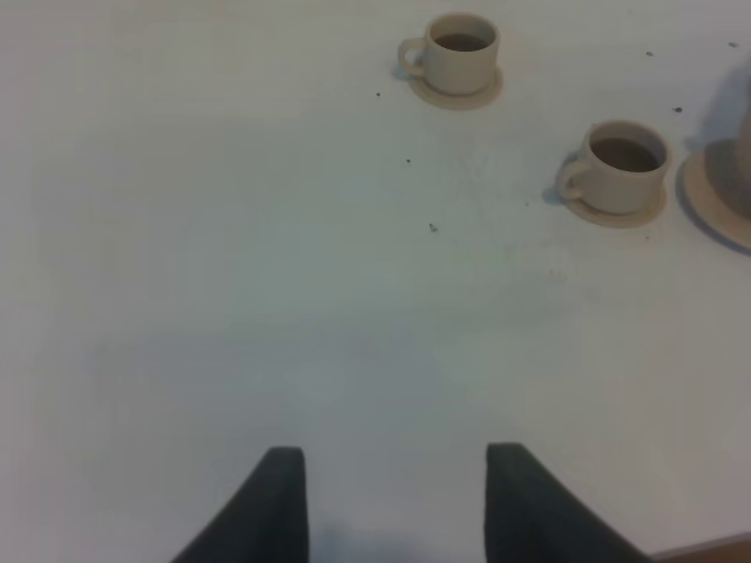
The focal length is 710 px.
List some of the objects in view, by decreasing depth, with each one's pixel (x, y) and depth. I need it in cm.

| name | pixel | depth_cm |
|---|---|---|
| beige round coaster | [420, 87] | 56.6 |
| beige cup | [460, 49] | 56.2 |
| beige round coaster | [703, 197] | 48.4 |
| beige round coaster | [654, 208] | 48.1 |
| beige cup | [621, 165] | 47.9 |
| beige cup | [743, 141] | 47.0 |

